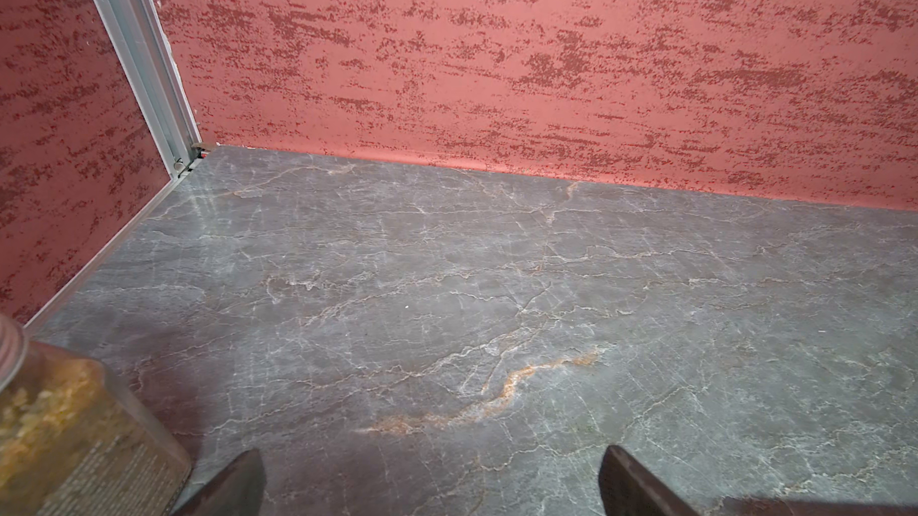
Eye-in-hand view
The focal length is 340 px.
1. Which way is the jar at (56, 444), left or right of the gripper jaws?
Left
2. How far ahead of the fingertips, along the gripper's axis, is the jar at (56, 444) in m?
0.012 m
